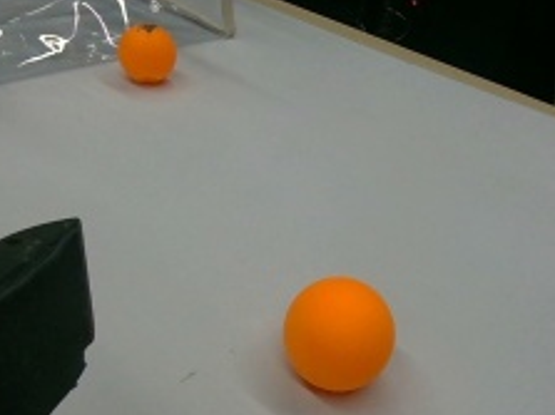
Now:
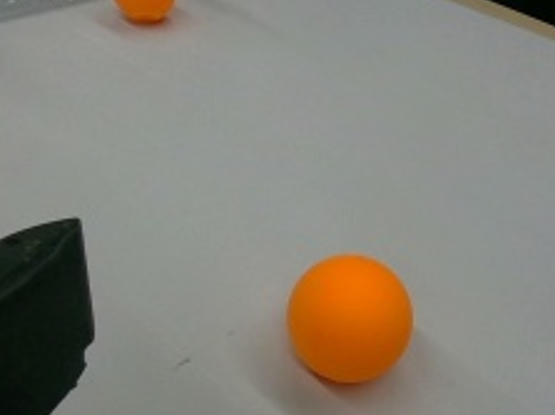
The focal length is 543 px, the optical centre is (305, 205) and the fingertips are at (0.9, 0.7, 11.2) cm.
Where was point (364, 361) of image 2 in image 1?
[353, 371]
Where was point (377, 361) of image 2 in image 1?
[364, 371]
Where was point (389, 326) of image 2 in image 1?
[375, 339]
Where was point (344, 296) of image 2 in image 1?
[335, 312]
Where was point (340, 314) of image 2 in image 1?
[331, 329]
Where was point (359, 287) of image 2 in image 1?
[349, 304]
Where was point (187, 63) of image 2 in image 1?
[186, 119]
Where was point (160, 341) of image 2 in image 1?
[163, 357]
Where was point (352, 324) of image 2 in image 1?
[342, 334]
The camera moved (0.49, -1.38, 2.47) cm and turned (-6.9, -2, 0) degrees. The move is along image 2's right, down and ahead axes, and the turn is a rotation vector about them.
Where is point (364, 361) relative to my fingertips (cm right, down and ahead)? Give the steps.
Same point in image 1: (353, 371)
Lens distortion: small
Without the rotation = (353, 371) rotated by (6.9, 2, 0) degrees = (371, 302)
Disparity in y = 302 − 361 = -59 px
Pixels from centre = 302 − 205 = 97 px
Depth = (focal length × move down − pixels from centre × move ahead) ÷ disparity = (543 × (-1.38) − 97 × 2.47) ÷ (-59) = (-749.34 − 239.59) ÷ (-59) = -988.93 ÷ (-59) = 16.8 cm
Right of the camera = (x − centre x) × depth ÷ focal length = (364 − 305) × 16.8 ÷ 543 = 1.8 cm
Down from the camera = (y − centre y) × depth ÷ focal length = (361 − 205) × 16.8 ÷ 543 = 4.8 cm
Offset = (right, down, depth) − fingertips = (1.8, 4.8, 16.8) − (0.9, 0.7, 11.2) = (0.9, 4.1, 5.6) cm
If I closed now, would that point be between the fingertips? no
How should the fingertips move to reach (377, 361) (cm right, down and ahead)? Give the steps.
Same point in image 1: (364, 371)
Lens distortion: small
Without the rotation = (364, 371) rotated by (6.9, 2, 0) degrees = (381, 302)
Disparity in y = 302 − 361 = -59 px
Pixels from centre = 302 − 205 = 97 px
Depth = (focal length × move down − pixels from centre × move ahead) ÷ disparity = (543 × (-1.38) − 97 × 2.47) ÷ (-59) = (-749.34 − 239.59) ÷ (-59) = -988.93 ÷ (-59) = 16.8 cm
Right of the camera = (x − centre x) × depth ÷ focal length = (377 − 305) × 16.8 ÷ 543 = 2.2 cm
Down from the camera = (y − centre y) × depth ÷ focal length = (361 − 205) × 16.8 ÷ 543 = 4.8 cm
Offset = (right, down, depth) − fingertips = (2.2, 4.8, 16.8) − (0.9, 0.7, 11.2) = (1.3, 4.1, 5.6) cm
If I closed now, would that point be between the fingertips? no
